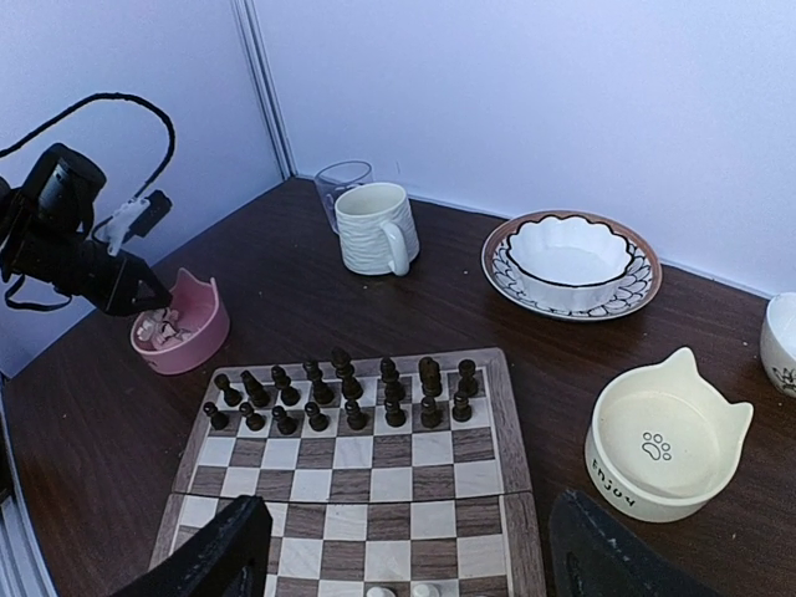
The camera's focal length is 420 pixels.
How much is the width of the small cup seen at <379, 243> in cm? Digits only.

9.0

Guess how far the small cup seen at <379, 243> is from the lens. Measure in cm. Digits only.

49.8

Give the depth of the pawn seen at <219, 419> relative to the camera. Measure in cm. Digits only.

33.9

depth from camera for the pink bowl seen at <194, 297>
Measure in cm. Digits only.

50.8

